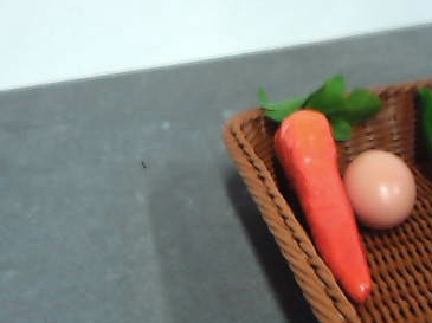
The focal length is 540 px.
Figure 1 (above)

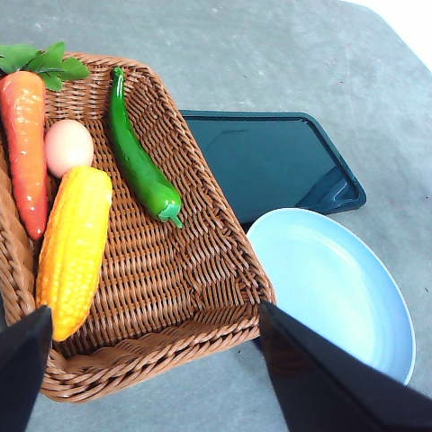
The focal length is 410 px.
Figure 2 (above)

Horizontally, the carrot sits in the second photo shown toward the left.
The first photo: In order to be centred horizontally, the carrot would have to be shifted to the left.
